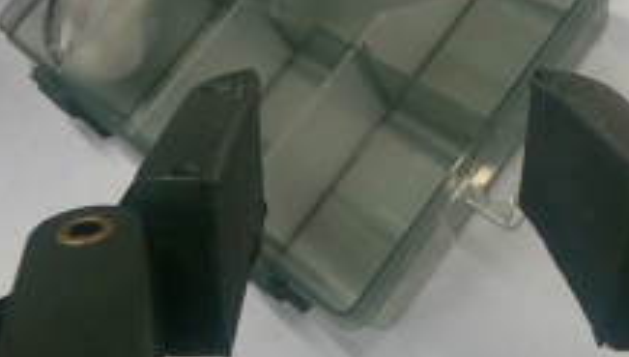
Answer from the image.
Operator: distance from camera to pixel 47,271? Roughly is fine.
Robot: about 7cm
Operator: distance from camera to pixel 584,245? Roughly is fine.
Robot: about 9cm
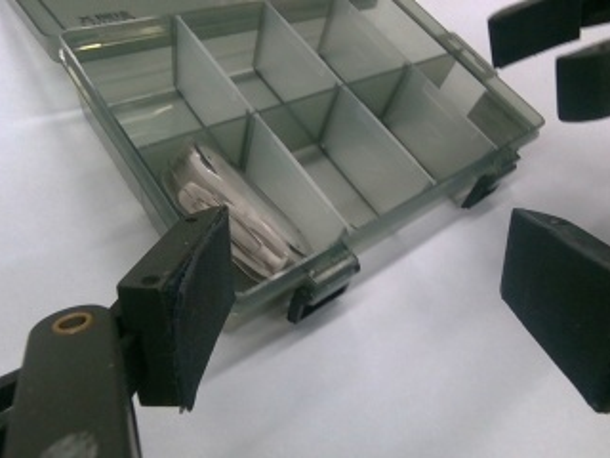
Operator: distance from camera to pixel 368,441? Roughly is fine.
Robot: about 15cm
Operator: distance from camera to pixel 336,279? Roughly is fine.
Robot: about 15cm
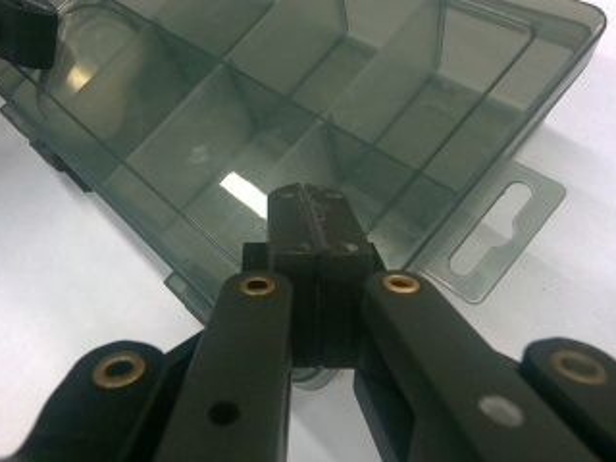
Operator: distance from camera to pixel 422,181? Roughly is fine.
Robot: about 12cm
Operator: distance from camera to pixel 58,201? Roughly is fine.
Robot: about 20cm
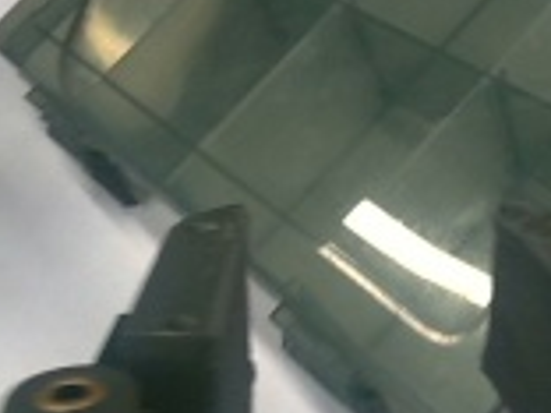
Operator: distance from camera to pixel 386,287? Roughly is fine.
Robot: about 15cm
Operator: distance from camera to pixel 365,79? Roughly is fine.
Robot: about 21cm
